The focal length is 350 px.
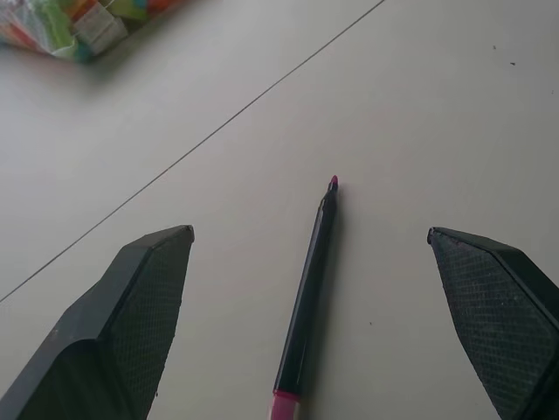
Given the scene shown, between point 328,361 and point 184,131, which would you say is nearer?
point 328,361

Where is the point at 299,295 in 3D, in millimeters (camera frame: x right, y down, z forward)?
(8, 34, 141)

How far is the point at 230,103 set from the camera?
0.711 ft

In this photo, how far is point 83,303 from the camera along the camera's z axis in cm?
6.2

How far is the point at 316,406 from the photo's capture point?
0.121 metres

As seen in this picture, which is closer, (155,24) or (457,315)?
(457,315)

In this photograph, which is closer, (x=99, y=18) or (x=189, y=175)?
(x=189, y=175)

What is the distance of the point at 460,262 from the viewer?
86mm

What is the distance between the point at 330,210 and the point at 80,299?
0.115 m

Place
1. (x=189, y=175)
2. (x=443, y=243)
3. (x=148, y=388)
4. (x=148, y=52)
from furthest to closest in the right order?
(x=148, y=52) > (x=189, y=175) > (x=443, y=243) > (x=148, y=388)

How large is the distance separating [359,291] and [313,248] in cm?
2.7

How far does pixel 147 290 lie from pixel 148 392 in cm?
2.1

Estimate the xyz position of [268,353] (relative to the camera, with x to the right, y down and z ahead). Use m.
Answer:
(-0.004, 0.054, 0.131)

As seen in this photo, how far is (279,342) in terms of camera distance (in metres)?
0.133

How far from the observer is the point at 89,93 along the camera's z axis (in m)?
0.244

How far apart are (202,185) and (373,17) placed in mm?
179

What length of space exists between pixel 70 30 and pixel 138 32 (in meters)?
0.053

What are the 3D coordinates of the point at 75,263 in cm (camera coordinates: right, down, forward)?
(-9.8, 2.5, 16.5)

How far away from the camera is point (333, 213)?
0.520 ft

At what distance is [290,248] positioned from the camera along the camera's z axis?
151mm

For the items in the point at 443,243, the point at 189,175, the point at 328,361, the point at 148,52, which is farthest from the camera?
the point at 148,52

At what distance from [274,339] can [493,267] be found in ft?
0.280

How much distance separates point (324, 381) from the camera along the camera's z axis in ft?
0.410
